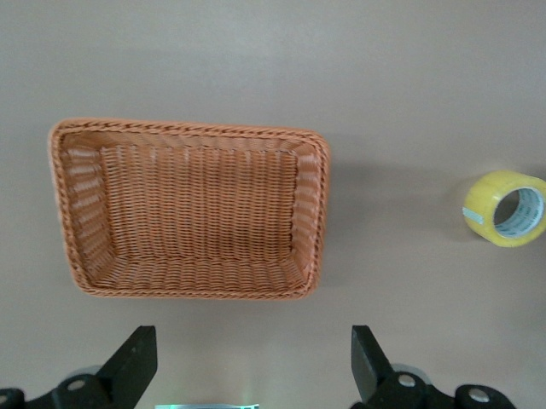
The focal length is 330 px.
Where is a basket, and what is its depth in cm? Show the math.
Position in the image: (321, 213)
Edge pixels: (58, 205), (325, 217)
Size in the image = sqrt((325 - 58)**2 + (217 - 205)**2) = 267 px
Actual size ~ 33.6 cm
Distance = focal length * actual size / size in the image = 330 * 33.6 / 267 = 41.5 cm
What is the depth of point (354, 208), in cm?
49.6
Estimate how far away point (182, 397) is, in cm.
57.3
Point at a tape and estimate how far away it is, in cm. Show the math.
Position in the image: (491, 192)
Edge pixels: (504, 170), (504, 246)
Size in the image = 246 - 170 = 76 px
Actual size ~ 11.3 cm
Distance = focal length * actual size / size in the image = 330 * 11.3 / 76 = 49.1 cm
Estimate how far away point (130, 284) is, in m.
0.47
